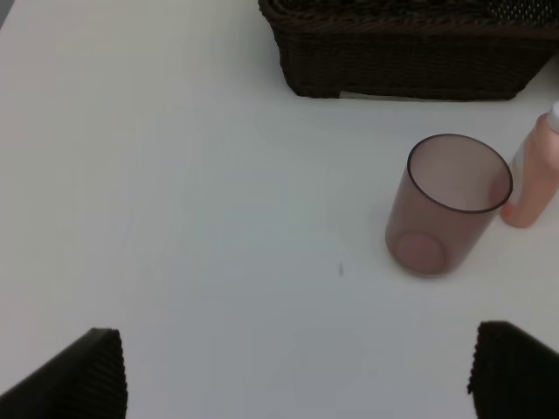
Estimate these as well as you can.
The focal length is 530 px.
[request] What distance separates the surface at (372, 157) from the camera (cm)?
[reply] Around 51.7 cm.
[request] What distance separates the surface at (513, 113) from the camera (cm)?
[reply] Around 56.1 cm.
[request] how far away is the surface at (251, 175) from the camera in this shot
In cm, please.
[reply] Around 49.7 cm.
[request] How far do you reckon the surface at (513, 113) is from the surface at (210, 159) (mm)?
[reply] Around 319 mm.
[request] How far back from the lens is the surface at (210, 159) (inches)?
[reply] Around 19.9 in.
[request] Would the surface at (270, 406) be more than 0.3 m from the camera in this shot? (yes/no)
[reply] Yes.
